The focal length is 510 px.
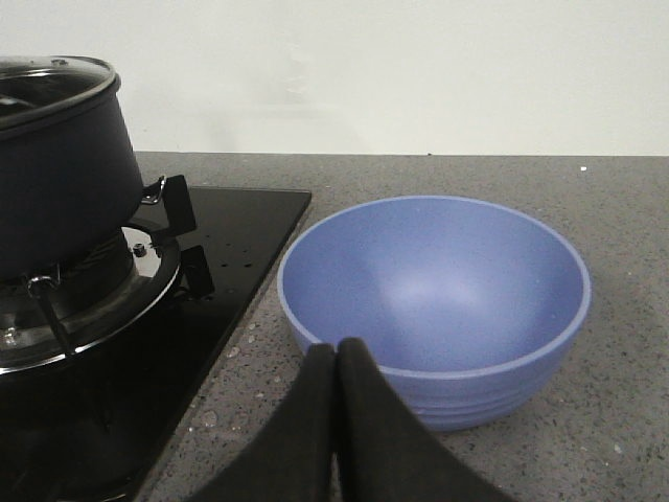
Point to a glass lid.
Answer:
(47,83)

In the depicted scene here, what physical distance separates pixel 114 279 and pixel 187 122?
30.0 centimetres

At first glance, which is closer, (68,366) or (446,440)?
(446,440)

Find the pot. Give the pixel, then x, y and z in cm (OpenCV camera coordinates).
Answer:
[58, 173], at (-15.2, -3.6, 27.9)

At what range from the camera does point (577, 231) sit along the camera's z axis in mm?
402

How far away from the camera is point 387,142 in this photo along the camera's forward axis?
56.8cm

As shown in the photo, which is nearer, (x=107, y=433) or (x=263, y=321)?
(x=107, y=433)

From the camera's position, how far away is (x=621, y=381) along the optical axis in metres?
0.274

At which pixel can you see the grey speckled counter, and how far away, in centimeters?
(617, 419), 25.4 centimeters

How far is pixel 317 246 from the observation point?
300 mm

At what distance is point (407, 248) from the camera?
323 mm

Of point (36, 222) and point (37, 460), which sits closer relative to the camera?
point (37, 460)

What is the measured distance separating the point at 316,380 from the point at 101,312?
0.288 metres

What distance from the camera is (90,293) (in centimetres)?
34.2

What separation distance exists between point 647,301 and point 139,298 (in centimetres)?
33.1

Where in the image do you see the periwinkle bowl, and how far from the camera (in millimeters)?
[434,298], 320 millimeters

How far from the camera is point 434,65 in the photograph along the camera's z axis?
51.5cm

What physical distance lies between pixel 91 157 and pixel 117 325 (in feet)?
0.355

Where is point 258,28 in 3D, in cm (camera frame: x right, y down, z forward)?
(-8.3, -21.8, 53.2)

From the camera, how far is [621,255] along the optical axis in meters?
0.370

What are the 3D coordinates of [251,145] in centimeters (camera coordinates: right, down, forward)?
(-10.3, -11.1, 60.4)
